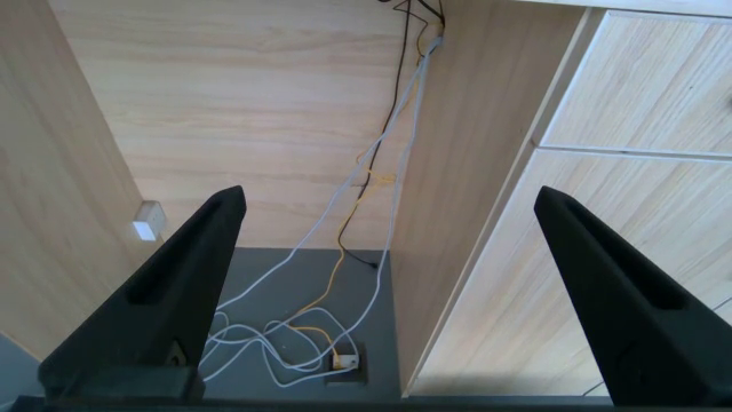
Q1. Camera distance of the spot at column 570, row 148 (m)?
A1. 0.360 metres.

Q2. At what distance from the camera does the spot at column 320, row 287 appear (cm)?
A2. 115.0 centimetres.

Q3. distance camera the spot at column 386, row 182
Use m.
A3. 1.039 metres.

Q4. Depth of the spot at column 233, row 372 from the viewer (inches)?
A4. 39.4 inches.

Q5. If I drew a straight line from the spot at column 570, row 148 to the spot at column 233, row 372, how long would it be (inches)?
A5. 37.4 inches.

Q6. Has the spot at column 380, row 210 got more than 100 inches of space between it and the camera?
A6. No.

